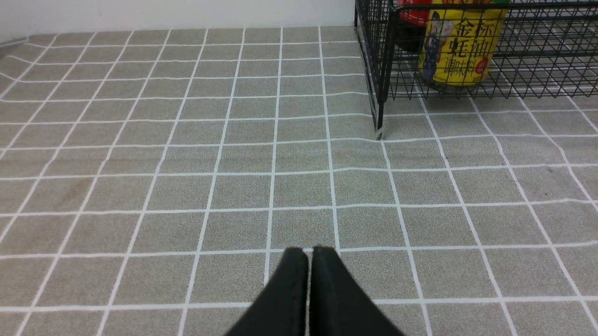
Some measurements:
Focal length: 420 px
Seen from the camera, the point at <88, 157> lies at a depth of 37.4 centimetres.
Looking at the point at <519, 265> and the point at <305, 75>, what sits nearer the lens is the point at <519, 265>.
From the viewpoint of this photo, the point at <430, 23> is 38.2 centimetres away.
From the lens, the point at <359, 318> is about 7.9 centimetres away.
The point at <520, 168> appears at a camera distance of 34.9 centimetres.
